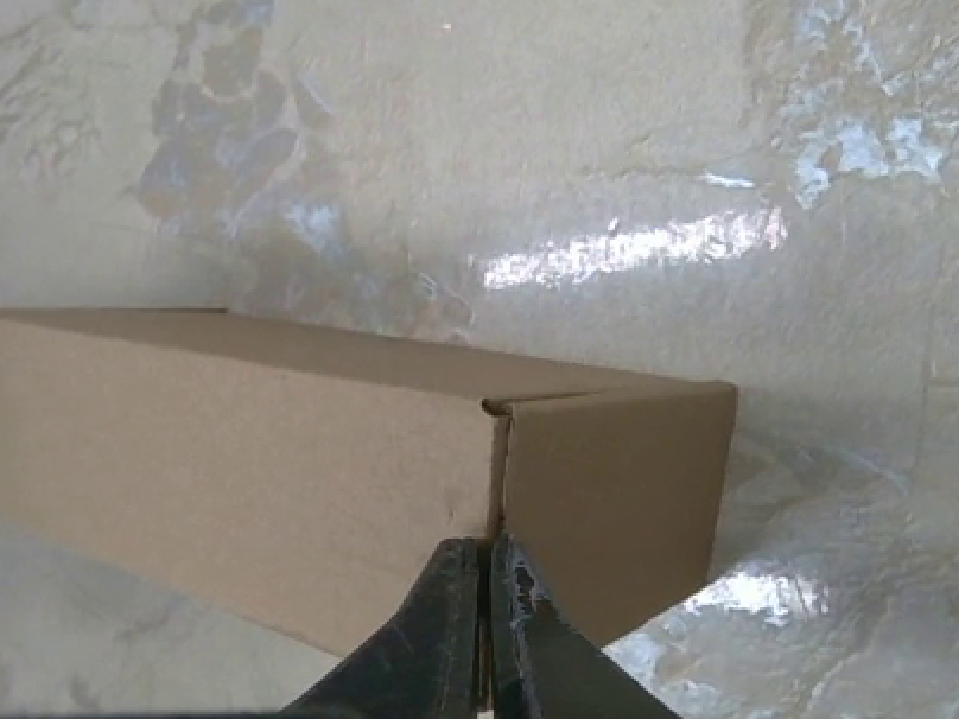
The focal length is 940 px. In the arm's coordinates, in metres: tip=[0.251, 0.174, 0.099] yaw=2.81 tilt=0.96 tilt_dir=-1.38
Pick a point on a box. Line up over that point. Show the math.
Box: pixel (278, 471)
Where the gripper would land: (601, 528)
Error right in the image ≈ -0.043 m
Error up in the image ≈ 0.013 m
Image right, in the arm's axes = (cos(yaw), sin(yaw)) = (cos(2.81), sin(2.81)) = (-0.946, 0.326)
Image up, in the arm's axes = (-sin(yaw), cos(yaw)) = (-0.326, -0.946)
Move = error right × image right + error up × image up = -0.043 × (-0.946, 0.326) + 0.013 × (-0.326, -0.946) = (0.036, -0.026) m
New position = tip + move = (0.251, 0.174) + (0.036, -0.026) = (0.287, 0.148) m
Distance to move = √(0.036² + (-0.026)²) = 0.044 m
Lined up before the move (within 0.02 m)? 0.044 ≥ 0.02, so no
